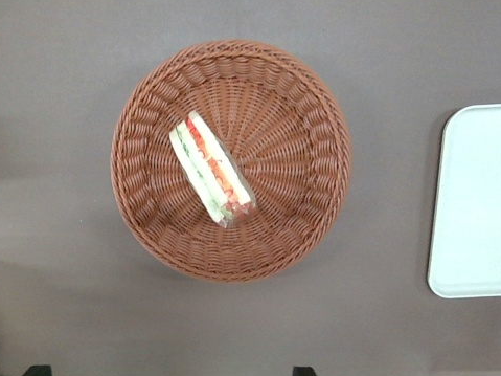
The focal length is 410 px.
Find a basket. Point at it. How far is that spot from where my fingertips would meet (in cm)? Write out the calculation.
Where the fingertips would meet: pixel (175, 372), depth ~ 16.3 cm
Basket: pixel (269, 108), depth ~ 51.2 cm
Ahead = object depth - fingertip depth = 51.2 - 16.3 = 34.9 cm
Right of the fingertips ~ 9.2 cm
Down from the fingertips ~ -22.1 cm
Total distance = sqrt(ahead**2 + right**2 + down**2) = sqrt(34.9**2 + 9.2**2 + (-22.1)**2) = 42.3 cm
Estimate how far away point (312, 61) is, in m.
0.509
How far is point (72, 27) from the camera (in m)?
0.504
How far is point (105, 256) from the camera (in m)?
0.591
